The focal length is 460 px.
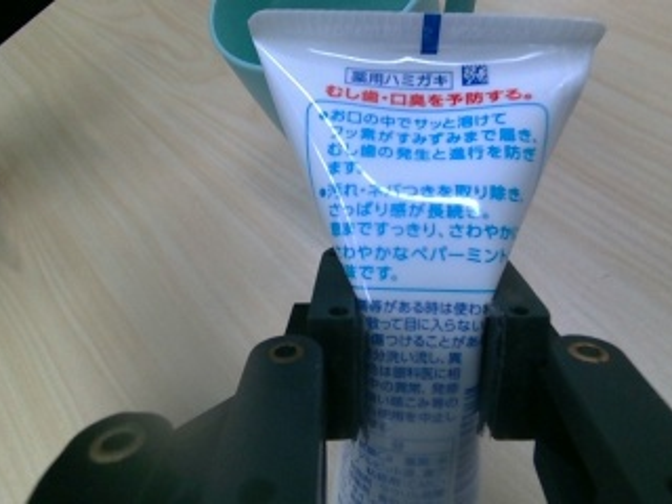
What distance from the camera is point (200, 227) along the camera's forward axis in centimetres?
26.6

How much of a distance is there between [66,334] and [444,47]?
26.9cm

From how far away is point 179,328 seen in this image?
0.792 ft

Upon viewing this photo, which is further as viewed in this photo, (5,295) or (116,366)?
(5,295)

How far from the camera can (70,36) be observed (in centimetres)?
40.3

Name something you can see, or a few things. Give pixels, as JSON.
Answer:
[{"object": "white toothpaste tube", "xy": [429, 158]}]

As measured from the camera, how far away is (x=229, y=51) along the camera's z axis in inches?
6.56

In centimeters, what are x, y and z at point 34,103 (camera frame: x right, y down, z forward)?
(-23.7, -11.7, 37.7)

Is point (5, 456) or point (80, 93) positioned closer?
point (5, 456)

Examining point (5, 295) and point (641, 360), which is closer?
point (641, 360)

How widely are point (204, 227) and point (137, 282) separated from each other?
0.048 metres

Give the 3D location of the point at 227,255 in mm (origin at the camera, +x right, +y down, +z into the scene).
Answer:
(-58, 2, 252)

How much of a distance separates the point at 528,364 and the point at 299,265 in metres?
0.171

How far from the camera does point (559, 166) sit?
0.701 feet

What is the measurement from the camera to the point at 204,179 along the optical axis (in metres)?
0.282

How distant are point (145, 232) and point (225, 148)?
2.73 inches

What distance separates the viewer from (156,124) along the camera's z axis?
0.318 meters

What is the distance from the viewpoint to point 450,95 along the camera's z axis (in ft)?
0.219
